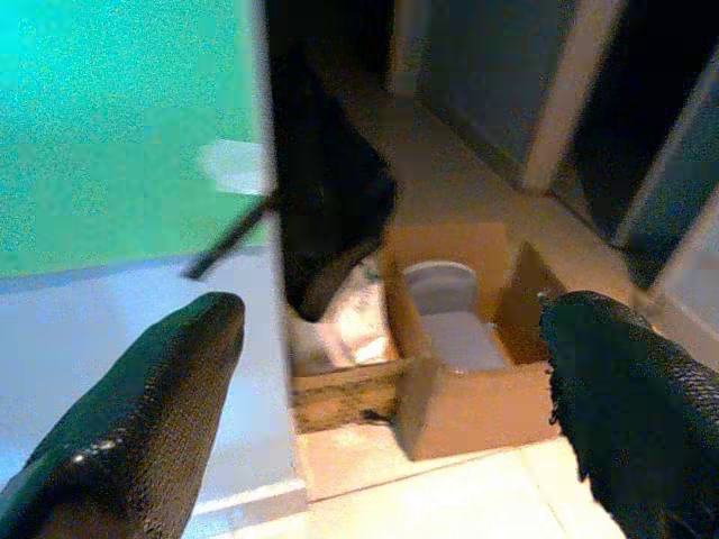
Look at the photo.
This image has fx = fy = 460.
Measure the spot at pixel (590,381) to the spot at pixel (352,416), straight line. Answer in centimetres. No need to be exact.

I'd say 84 centimetres.

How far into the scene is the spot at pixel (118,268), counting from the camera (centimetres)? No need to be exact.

38 centimetres.

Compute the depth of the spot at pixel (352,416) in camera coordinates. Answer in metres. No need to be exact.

Approximately 0.88 metres.

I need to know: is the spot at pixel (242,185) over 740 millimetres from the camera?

No

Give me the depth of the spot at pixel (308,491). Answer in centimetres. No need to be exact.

The depth is 82 centimetres.

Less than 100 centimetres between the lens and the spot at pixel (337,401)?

Yes

